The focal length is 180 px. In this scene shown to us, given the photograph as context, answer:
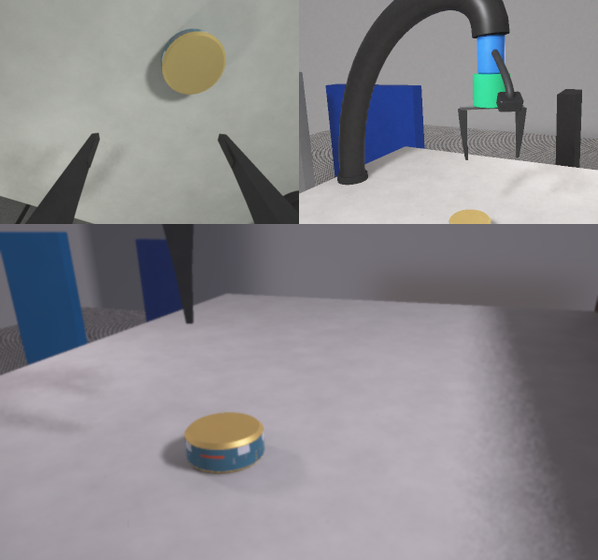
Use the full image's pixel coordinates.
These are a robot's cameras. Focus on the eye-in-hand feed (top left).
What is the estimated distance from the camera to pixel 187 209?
46.8 centimetres

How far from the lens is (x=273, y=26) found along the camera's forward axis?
24.8 cm

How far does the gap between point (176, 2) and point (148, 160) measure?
28.4cm

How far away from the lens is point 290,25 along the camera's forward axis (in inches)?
9.73

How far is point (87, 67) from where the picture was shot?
0.274 meters

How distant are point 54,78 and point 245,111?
0.319 metres

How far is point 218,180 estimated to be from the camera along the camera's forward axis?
411 mm

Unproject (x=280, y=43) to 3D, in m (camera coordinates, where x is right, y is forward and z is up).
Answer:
(0.187, 0.260, 0.098)

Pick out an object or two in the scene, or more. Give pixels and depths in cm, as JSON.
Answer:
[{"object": "can", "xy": [193, 61], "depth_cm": 23.6}]

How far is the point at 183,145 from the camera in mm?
357

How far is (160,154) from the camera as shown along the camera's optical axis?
14.46 inches

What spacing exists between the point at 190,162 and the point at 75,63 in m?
0.288

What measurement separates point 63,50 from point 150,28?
0.417 feet

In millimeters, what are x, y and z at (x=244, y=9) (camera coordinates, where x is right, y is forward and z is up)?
(123, 237, 134)

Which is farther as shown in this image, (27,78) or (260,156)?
(260,156)

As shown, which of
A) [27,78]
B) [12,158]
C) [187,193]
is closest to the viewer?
[27,78]

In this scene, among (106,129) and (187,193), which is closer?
(106,129)

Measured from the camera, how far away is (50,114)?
0.315 metres
